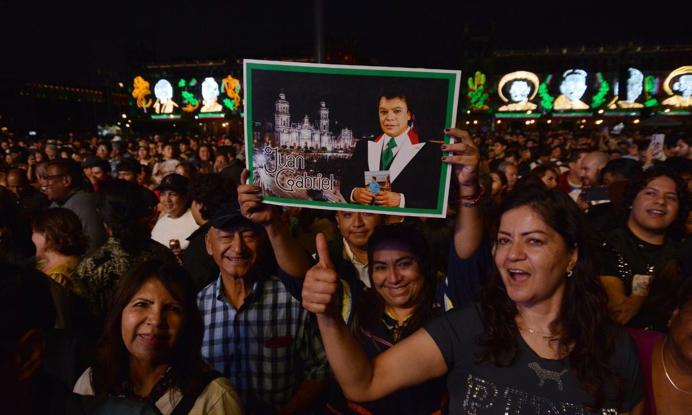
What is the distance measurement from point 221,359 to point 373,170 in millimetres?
1499

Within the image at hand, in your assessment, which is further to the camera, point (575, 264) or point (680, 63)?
point (680, 63)

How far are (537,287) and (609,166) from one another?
4485 millimetres

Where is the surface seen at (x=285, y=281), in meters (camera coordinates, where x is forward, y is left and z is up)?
(2.67, 0.34, -0.42)

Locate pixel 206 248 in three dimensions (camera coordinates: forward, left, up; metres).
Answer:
(3.70, 1.09, -0.32)

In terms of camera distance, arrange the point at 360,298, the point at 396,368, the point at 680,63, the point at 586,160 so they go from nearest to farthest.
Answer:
the point at 396,368 < the point at 360,298 < the point at 586,160 < the point at 680,63

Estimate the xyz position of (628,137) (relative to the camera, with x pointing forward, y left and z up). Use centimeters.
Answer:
(1872, -1116, 277)

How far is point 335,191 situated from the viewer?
2.22m

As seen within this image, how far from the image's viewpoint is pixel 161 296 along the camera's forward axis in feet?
7.35

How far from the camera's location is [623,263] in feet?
10.6

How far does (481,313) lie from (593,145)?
54.8 feet

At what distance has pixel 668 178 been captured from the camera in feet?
11.6

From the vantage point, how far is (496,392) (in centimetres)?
186

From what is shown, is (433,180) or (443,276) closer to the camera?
(433,180)

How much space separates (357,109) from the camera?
2125 mm

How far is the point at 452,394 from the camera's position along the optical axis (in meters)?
1.99

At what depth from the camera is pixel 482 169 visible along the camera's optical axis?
670cm

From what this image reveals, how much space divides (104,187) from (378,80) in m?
2.77

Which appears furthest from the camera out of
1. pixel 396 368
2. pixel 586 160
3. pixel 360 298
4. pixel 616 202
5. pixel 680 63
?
pixel 680 63

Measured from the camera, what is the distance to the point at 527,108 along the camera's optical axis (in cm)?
4569

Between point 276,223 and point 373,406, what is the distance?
105 cm

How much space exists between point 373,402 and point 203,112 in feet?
152

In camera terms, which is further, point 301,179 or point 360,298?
point 360,298
